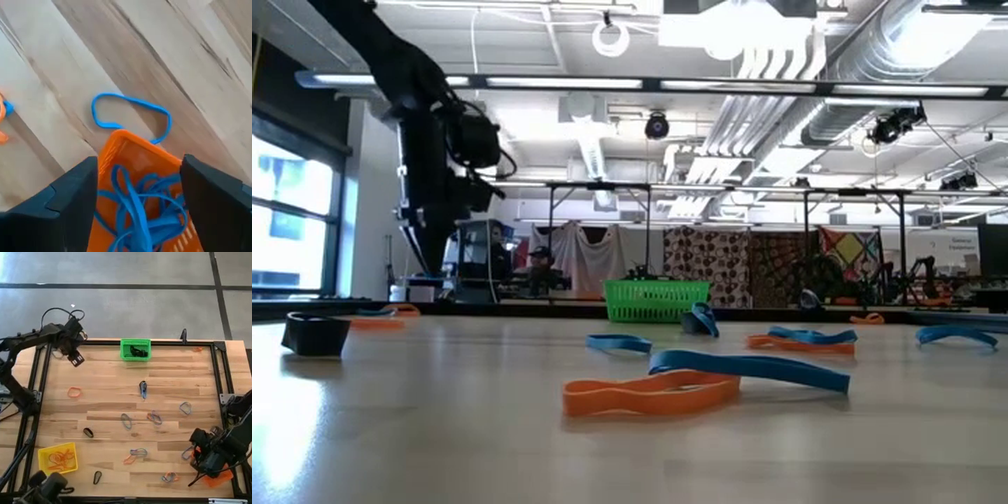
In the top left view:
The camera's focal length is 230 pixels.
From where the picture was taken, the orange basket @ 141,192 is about 7.9 inches away.
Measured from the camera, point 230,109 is 7.8 inches away.
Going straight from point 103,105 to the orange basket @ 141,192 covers 3.3 inches.
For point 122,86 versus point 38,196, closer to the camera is point 38,196.
